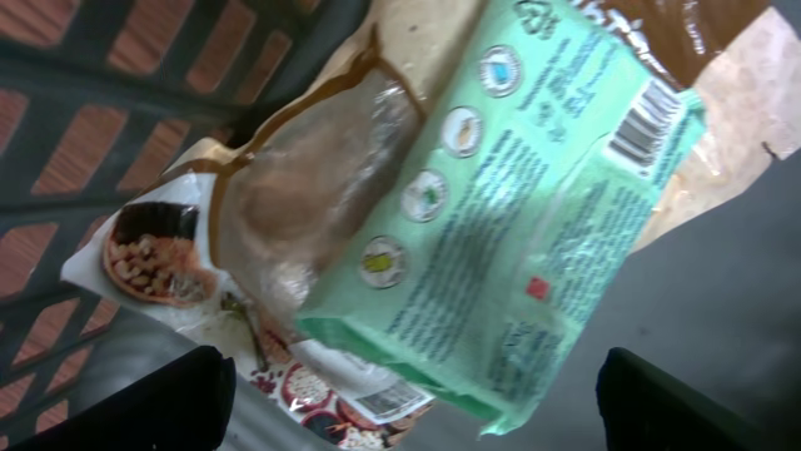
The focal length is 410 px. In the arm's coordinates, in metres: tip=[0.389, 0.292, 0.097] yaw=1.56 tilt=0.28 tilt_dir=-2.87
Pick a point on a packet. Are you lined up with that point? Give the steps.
Packet: pixel (459, 292)
Where the gripper would land: (399, 358)
Offset right in the picture ≈ 0.015 m
Offset up in the picture ≈ 0.015 m
Picture right, in the arm's axes = (cos(yaw), sin(yaw)) = (cos(1.56), sin(1.56)) = (0.011, 1.000)
Picture up, in the arm's axes = (-sin(yaw), cos(yaw)) = (-1.000, 0.011)
Move = offset right × picture right + offset up × picture up = 0.015 × (0.011, 1.000) + 0.015 × (-1.000, 0.011) = (-0.015, 0.015) m
New position = tip + move = (0.389, 0.292) + (-0.015, 0.015) = (0.374, 0.307) m
Length of the move = √((-0.015)² + 0.015²) = 0.021 m
Lined up (within 0.02 m)? 0.021 ≥ 0.02, so no
